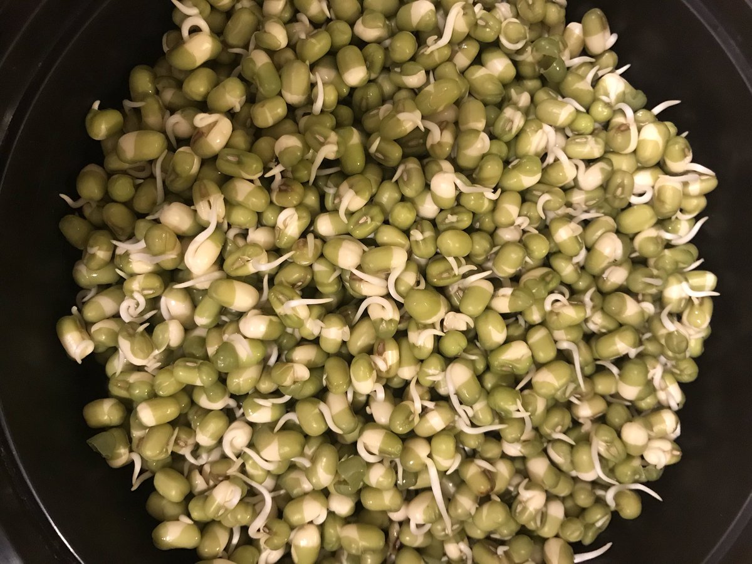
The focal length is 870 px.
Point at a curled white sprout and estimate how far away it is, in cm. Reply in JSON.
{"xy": [438, 493], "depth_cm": 13.8}
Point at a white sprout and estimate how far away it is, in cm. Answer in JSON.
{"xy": [204, 232], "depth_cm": 13.1}
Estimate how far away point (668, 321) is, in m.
0.15
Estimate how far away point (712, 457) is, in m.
0.14
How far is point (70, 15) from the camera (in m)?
0.13
